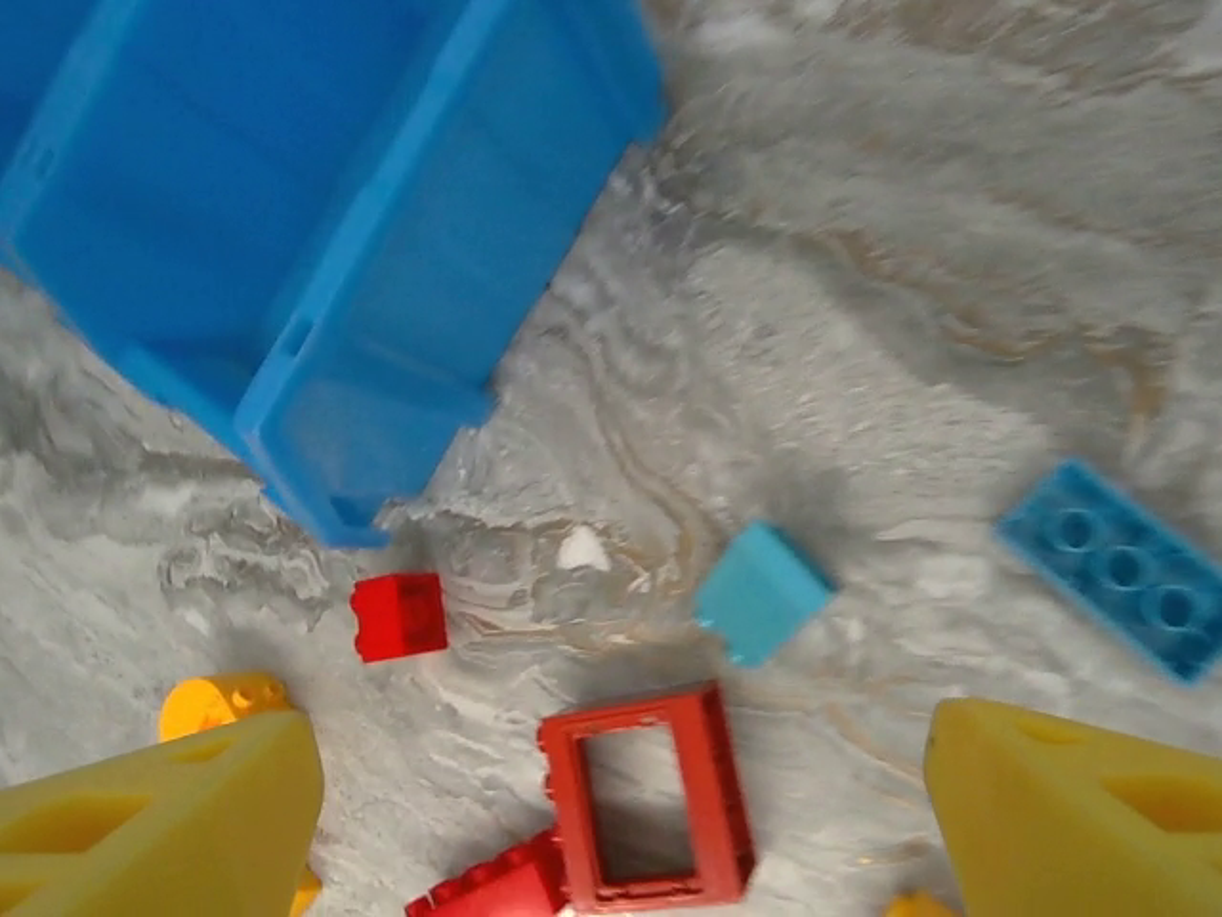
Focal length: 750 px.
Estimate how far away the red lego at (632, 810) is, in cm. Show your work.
Actual size ≈ 6.2 cm
Endpoints: (558, 827), (739, 788)
Size in the image = √((739 − 558)² + (827 − 788)²) = 185 px
Depth = focal length × actual size / size in the image = 750 × 6.2 / 185 = 25.1 cm
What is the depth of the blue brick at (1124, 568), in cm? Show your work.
Actual size ≈ 3.2 cm
Endpoints: (1090, 613), (1160, 521)
Size in the image = √((1160 − 1090)² + (613 − 521)²) = 116 px
Depth = focal length × actual size / size in the image = 750 × 3.2 / 116 = 20.7 cm
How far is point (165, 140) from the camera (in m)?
0.292
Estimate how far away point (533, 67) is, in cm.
23.4
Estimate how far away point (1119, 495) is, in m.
0.214
